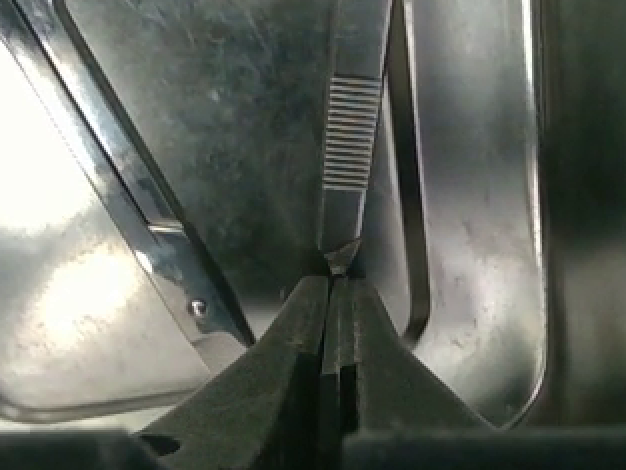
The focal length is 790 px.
Give me the depth of point (x=501, y=65). Use mm. No need to be exact. Digits only.
Answer: 139
How far into the scene is point (x=309, y=381), counting from the camera in mm? No need to be exact. Digits only.
Answer: 95
For this image, determine the depth of point (x=33, y=151). Use mm. No need to be exact. Digits only.
Answer: 142
How far back from the lens is point (x=577, y=179) in mm? No need to be exact. Digits only.
Answer: 141
